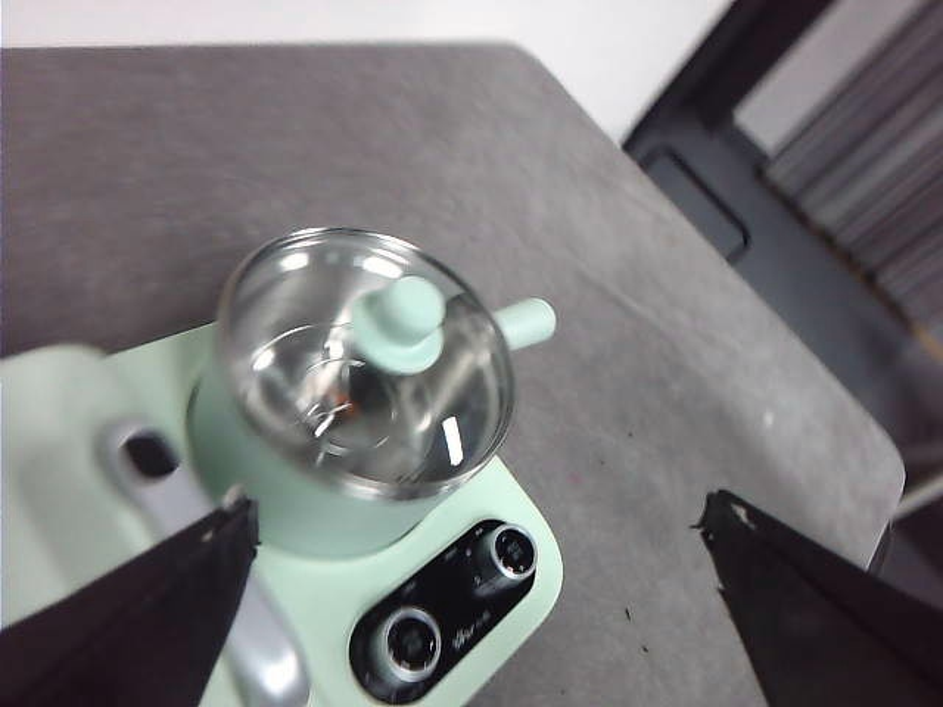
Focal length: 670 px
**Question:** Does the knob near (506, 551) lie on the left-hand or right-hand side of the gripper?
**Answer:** Should be right.

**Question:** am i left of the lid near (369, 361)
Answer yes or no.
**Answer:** no

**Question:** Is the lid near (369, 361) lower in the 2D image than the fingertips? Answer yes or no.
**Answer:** No.

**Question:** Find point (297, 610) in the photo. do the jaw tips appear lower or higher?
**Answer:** The jaw tips are higher in the photo.

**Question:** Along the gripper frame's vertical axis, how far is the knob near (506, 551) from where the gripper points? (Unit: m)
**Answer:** It's 0.176 metres down in the gripper's frame.

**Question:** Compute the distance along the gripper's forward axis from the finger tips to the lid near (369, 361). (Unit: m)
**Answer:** It's 0.195 metres.

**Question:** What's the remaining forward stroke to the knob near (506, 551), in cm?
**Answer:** Close to 22.3 centimetres.

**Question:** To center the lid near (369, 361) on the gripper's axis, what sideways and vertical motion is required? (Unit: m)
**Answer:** The gripper should go 0.056 metres left and 0.045 metres down.

